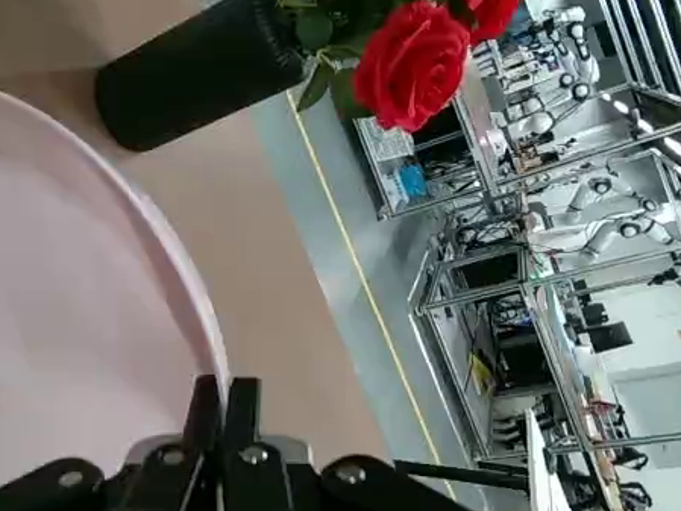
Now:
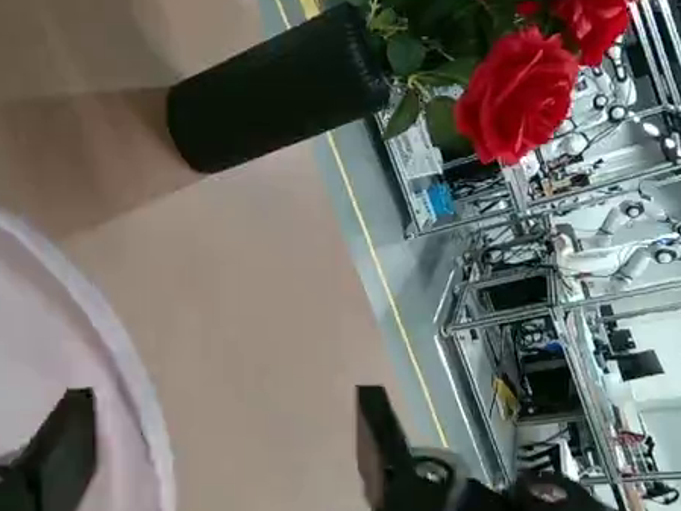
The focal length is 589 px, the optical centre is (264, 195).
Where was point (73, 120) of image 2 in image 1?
out of view
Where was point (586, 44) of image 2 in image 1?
[481, 15]
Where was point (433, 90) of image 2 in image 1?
[339, 62]
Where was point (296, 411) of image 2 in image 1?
hidden
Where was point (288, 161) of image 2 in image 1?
[229, 139]
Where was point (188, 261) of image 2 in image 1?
hidden
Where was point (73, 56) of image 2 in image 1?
out of view
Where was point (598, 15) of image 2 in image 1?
out of view
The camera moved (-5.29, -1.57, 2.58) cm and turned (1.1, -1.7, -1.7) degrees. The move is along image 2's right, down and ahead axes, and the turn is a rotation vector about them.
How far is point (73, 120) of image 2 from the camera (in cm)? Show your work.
Same point in image 1: out of view, so can't triangulate
Depth ≈ 44.1 cm
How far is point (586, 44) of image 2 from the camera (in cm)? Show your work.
Same point in image 1: (481, 15)
Lens distortion: small
Without the rotation = (481, 15) rotated by (-1.1, 1.7, 1.7) degrees = (505, 32)
Disparity in x = 505 - 586 = -81 px
Pixels from centre = 505 - 264 = 241 px
Depth = (focal length × move right - pixels from centre × move ahead) / disparity = (589 × (-5.29) - 241 × 2.58) / (-81) = (-3115.81 - 621.78) / (-81) = -3737.59 / (-81) = 46.1 cm
